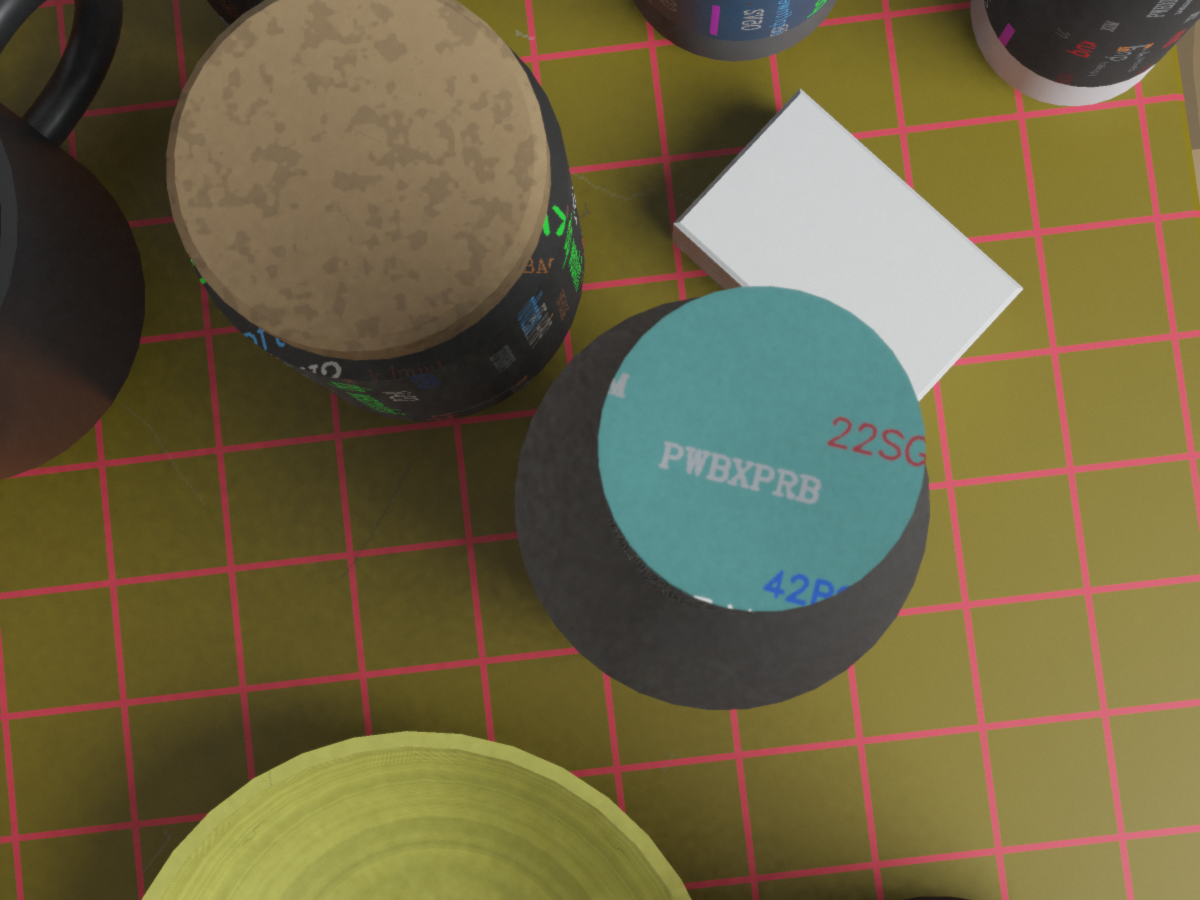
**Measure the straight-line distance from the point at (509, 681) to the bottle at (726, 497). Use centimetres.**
Taking depth into account, the point at (509, 681) and the bottle at (726, 497) are 23.6cm apart.

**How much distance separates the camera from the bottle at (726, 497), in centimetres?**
Relative to the camera, the bottle at (726, 497) sits at a depth of 16.1cm.

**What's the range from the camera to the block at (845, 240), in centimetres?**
Relative to the camera, the block at (845, 240) sits at a depth of 37.3cm.

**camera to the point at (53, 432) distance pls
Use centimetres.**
In camera coordinates, the point at (53, 432) has a depth of 38.0cm.

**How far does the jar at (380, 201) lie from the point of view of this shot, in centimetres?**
In this image, the depth of the jar at (380, 201) is roughly 29.7cm.

